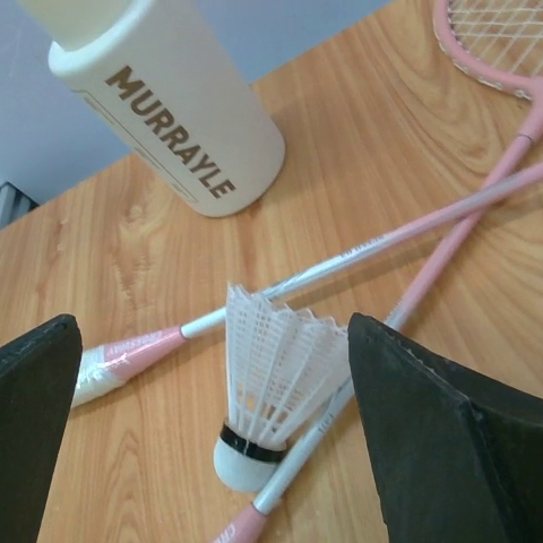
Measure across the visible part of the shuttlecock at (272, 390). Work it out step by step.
Physical size ≈ 3.9 cm
Edge pixels: (227, 387), (330, 396)
Apparent size = √((330 − 227)² + (396 − 387)²) = 103 px
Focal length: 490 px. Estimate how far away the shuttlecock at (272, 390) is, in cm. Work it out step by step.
Depth = focal length × physical size / apparent size = 490 × 3.9 / 103 = 18.6 cm
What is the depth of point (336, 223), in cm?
24.3
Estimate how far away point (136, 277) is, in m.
0.31
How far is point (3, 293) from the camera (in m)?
0.39
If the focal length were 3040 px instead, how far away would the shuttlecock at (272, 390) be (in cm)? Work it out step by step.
Depth = focal length × physical size / apparent size = 3040 × 3.9 / 103 = 115.1 cm
